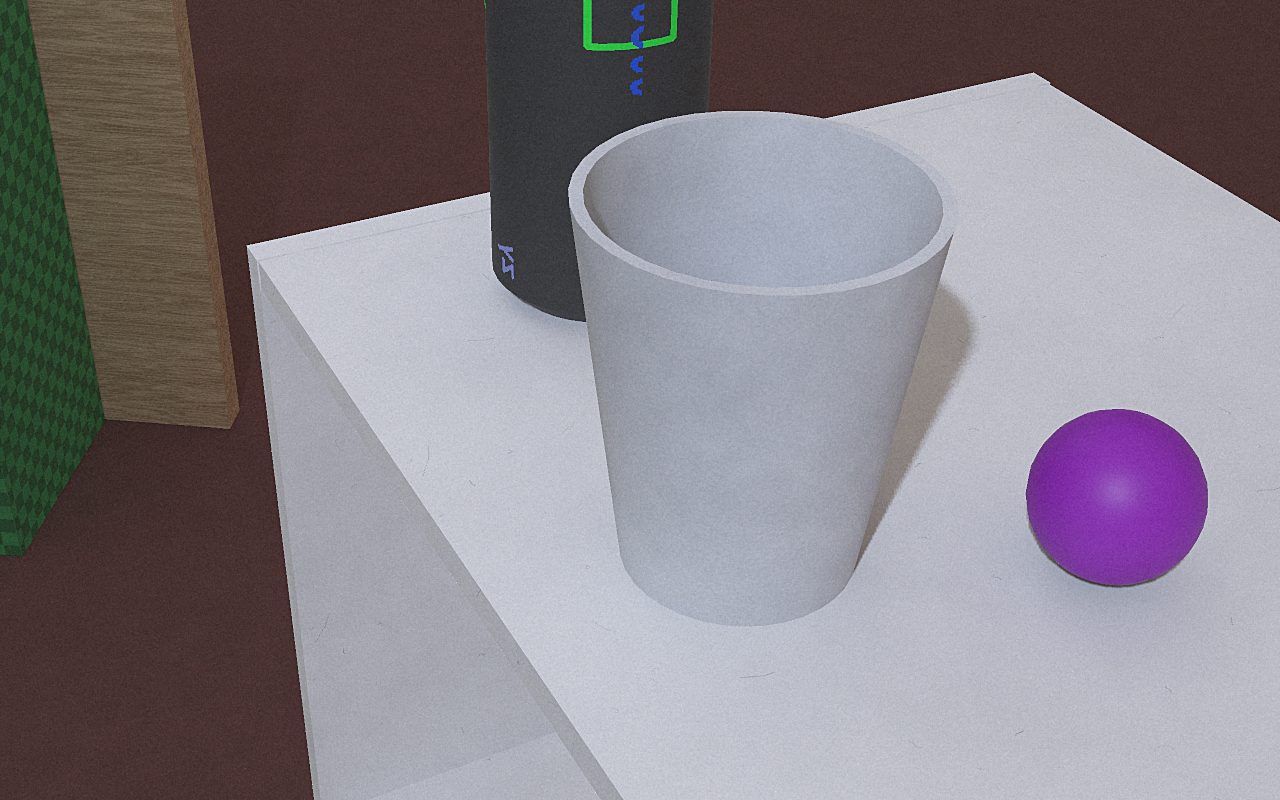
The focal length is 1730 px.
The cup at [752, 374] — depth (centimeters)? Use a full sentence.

The range from the camera to the cup at [752, 374] is 33.4 centimeters.

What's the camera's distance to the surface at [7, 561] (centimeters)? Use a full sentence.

The distance from the camera to the surface at [7, 561] is 253.4 centimeters.

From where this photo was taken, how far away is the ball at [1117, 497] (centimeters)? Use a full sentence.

From the lens, the ball at [1117, 497] is about 37.3 centimeters away.

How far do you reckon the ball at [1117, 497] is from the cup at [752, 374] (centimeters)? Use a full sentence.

The distance from the ball at [1117, 497] to the cup at [752, 374] is 9.4 centimeters.

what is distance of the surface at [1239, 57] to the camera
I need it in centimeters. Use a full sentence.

The z-distance from the camera to the surface at [1239, 57] is 415.6 centimeters.

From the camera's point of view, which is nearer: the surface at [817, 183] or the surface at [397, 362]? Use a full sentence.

When the surface at [817, 183] and the surface at [397, 362] are compared by distance to the camera, the closer is the surface at [817, 183].

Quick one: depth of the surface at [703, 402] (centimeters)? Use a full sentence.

The camera sees the surface at [703, 402] at a depth of 34.2 centimeters.

